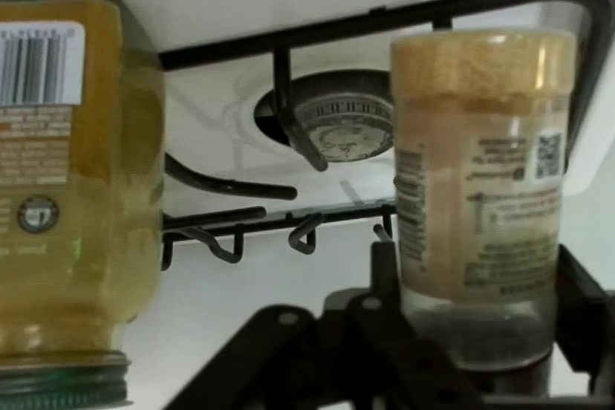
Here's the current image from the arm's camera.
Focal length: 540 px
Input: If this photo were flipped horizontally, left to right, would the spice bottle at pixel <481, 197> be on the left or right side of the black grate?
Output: Left
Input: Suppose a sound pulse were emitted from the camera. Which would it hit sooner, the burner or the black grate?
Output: The black grate
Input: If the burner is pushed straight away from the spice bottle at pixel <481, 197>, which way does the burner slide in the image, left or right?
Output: Left
